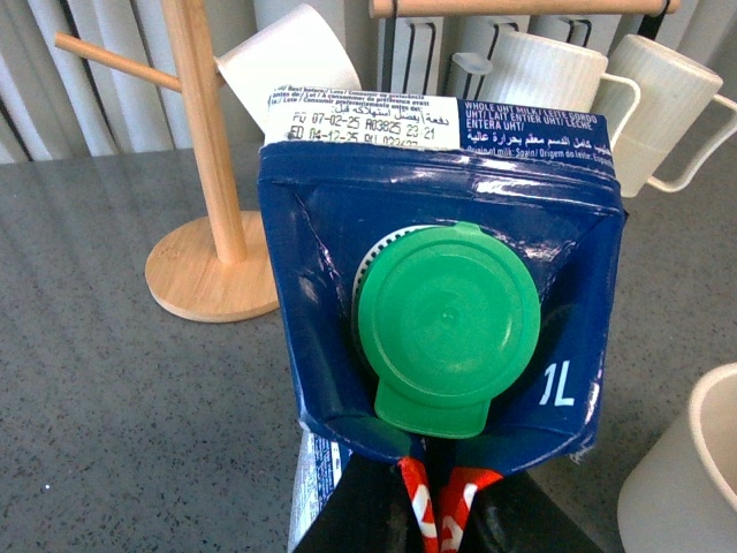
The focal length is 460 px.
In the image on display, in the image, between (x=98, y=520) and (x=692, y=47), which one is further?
(x=692, y=47)

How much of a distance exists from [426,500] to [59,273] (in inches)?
15.20

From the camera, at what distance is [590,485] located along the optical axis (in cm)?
24.3

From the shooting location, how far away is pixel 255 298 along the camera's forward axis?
0.325m

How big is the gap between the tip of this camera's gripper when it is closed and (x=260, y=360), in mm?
213

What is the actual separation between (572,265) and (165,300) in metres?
0.298

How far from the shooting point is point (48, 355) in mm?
293

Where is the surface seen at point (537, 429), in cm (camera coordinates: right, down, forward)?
(2.8, 2.4, 7.5)

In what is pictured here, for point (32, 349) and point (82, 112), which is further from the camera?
point (82, 112)

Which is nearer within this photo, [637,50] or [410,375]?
[410,375]

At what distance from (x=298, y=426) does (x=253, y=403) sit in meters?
0.032

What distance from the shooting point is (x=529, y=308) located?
0.076 meters

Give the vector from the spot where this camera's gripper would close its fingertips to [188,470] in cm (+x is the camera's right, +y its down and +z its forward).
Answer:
(-10.3, 7.6, 13.7)

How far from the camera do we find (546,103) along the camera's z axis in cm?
31.7

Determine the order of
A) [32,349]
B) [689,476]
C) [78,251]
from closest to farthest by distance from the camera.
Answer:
[689,476] → [32,349] → [78,251]

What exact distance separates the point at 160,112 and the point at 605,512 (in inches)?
20.88

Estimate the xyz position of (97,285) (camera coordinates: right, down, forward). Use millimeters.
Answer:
(-206, 1, 347)

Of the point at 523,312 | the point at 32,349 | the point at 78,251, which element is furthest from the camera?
the point at 78,251

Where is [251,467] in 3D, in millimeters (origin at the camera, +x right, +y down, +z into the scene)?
(-62, 97, 242)

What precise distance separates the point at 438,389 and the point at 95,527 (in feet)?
0.724

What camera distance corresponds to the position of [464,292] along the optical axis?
0.076m

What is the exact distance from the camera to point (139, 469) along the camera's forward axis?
0.779 feet

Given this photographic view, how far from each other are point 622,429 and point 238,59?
12.31 inches

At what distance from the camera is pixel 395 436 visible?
0.239ft

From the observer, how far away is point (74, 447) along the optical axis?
0.804 ft

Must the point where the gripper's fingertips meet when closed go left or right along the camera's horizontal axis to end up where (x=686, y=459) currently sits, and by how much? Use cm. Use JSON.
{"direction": "right", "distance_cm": 11.0}

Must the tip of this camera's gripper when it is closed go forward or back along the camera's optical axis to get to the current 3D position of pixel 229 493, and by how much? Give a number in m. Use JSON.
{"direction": "forward", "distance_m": 0.128}
